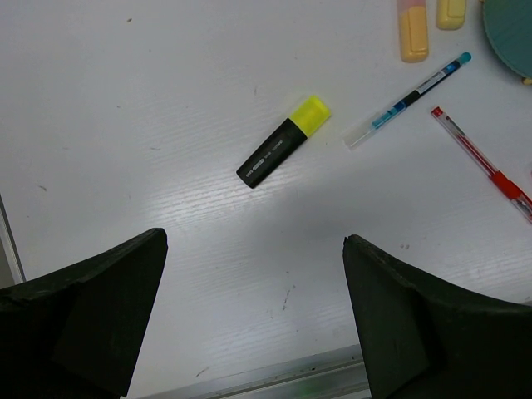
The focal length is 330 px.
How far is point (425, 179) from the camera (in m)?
0.317
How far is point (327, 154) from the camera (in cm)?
32.1
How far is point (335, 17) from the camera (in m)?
0.316
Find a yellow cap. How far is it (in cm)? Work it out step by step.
Position in the image: (309, 116)
Edges: (299, 127), (323, 103)
Apparent size = √((323 - 299)² + (127 - 103)²) = 34 px
Physical size ≈ 3.2 cm
Depth = focal length · physical size / apparent size = 330 · 3.2 / 34 = 31.1 cm
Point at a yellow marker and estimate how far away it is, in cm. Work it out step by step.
Position in the image: (409, 12)
Edges: (400, 31), (426, 29)
Apparent size = √((426 - 400)² + (31 - 29)²) = 26 px
Physical size ≈ 2.3 cm
Depth = focal length · physical size / apparent size = 330 · 2.3 / 26 = 29.2 cm
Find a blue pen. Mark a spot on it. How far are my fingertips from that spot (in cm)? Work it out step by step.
Where the fingertips would meet: pixel (252, 239), depth ≈ 14.9 cm
Blue pen: pixel (355, 137), depth ≈ 31.9 cm
Ahead = object depth - fingertip depth = 31.9 - 14.9 = 17.0 cm
Right of the fingertips ≈ 9.3 cm
Down from the fingertips ≈ -8.0 cm
Distance = √(ahead² + right² + down²) = √(17.0² + 9.3² + (-8.0)²) = 21.0 cm
